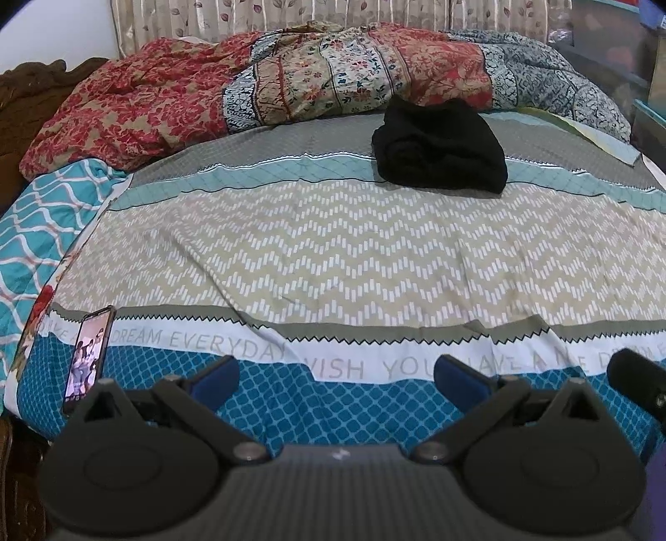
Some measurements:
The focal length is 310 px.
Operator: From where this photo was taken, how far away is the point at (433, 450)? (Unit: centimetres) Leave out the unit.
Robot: 5.9
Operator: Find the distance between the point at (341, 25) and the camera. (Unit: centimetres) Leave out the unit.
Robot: 88.0
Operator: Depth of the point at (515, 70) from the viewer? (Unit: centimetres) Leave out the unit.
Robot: 53.8
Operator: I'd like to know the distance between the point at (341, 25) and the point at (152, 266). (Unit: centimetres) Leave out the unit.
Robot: 113.6
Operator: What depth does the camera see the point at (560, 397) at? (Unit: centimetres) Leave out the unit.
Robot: 7.1
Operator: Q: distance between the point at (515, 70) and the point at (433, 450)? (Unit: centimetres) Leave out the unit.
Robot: 85.3
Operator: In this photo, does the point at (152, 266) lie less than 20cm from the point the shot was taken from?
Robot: nope
